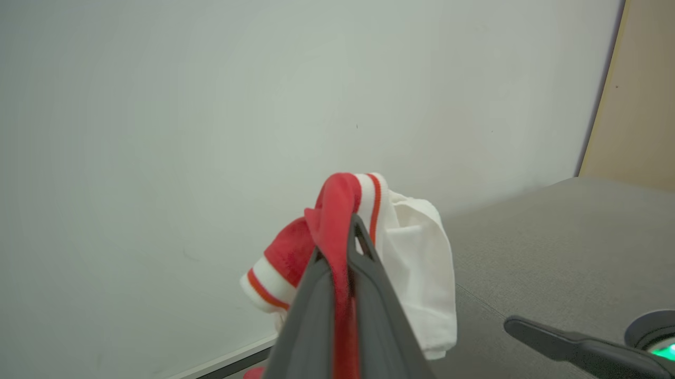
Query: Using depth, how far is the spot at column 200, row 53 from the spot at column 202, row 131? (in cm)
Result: 13.3
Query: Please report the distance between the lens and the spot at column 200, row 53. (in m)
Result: 0.437
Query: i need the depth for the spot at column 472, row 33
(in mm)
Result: 710
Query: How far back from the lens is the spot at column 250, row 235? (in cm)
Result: 58.4
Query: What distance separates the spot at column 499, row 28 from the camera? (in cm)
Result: 75.0
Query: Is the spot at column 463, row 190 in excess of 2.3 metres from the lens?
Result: No.
